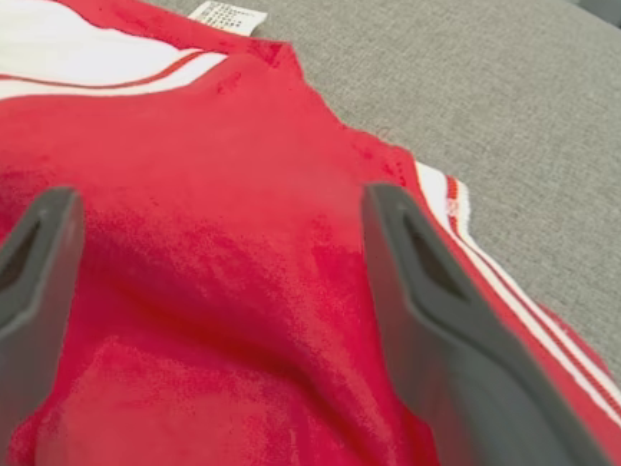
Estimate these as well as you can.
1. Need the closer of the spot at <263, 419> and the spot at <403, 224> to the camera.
the spot at <403, 224>
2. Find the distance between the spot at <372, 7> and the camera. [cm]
31.1 cm
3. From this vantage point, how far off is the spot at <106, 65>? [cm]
19.4 cm
